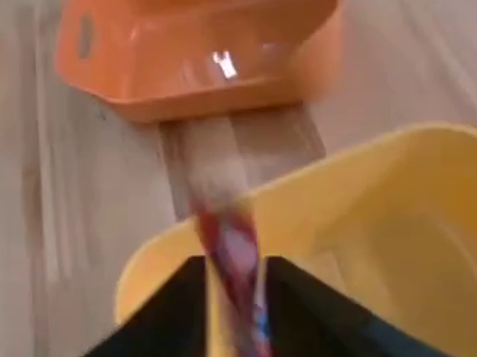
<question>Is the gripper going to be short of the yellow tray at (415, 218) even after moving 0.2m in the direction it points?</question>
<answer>No</answer>
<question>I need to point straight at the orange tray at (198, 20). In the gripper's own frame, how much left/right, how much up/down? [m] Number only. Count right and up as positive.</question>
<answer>-0.009, 0.057</answer>
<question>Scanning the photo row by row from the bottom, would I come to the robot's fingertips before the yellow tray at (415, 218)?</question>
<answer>Yes</answer>
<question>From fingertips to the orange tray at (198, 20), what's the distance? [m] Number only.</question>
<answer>0.244</answer>
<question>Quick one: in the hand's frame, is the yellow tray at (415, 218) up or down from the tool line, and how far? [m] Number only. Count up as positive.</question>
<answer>-0.025</answer>
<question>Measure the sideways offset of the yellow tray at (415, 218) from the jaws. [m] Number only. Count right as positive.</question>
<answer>0.085</answer>
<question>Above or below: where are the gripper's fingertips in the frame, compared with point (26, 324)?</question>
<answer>Above</answer>
